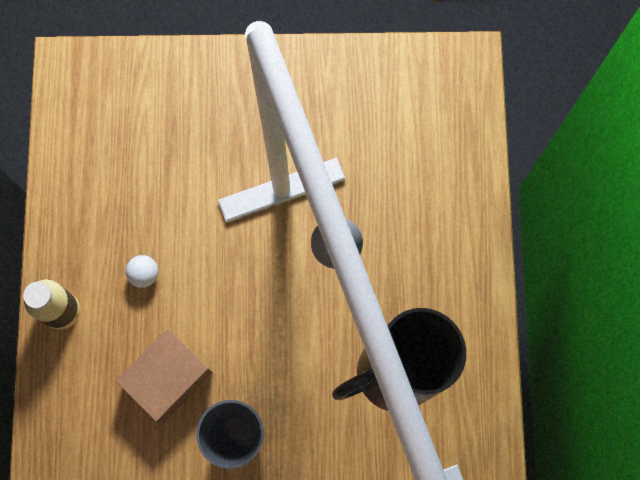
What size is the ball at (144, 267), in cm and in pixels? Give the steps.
Actual span ~ 3.8 cm
Opposite edges: (130, 282), (153, 260)
Apparent span = sqrt((153 - 130)**2 + (282 - 260)**2) = 32 px
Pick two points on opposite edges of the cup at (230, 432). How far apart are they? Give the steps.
Actual span ~ 7.5 cm
Opposite edges: (206, 458), (253, 410)
Apparent span = sqrt((253 - 206)**2 + (458 - 410)**2) = 67 px
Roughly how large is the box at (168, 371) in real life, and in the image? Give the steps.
Actual span ~ 8.6 cm
Opposite edges: (137, 403), (190, 350)
Apparent span = sqrt((190 - 137)**2 + (403 - 350)**2) = 75 px
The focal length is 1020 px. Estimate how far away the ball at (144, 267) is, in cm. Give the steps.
Depth = focal length * actual span / apparent span = 1020 * 3.8 / 32 = 121.1 cm
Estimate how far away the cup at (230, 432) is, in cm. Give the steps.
Depth = focal length * actual span / apparent span = 1020 * 7.5 / 67 = 114.2 cm
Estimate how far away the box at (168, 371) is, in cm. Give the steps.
Depth = focal length * actual span / apparent span = 1020 * 8.6 / 75 = 117.0 cm
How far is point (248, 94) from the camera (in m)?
1.32
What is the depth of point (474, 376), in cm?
123.9
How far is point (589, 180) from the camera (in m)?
1.55
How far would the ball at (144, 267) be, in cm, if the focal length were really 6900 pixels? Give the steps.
Depth = focal length * actual span / apparent span = 6900 * 3.8 / 32 = 819.4 cm
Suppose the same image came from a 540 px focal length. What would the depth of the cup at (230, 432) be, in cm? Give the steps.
Depth = focal length * actual span / apparent span = 540 * 7.5 / 67 = 60.4 cm
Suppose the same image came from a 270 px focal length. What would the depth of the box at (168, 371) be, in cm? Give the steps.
Depth = focal length * actual span / apparent span = 270 * 8.6 / 75 = 31.0 cm
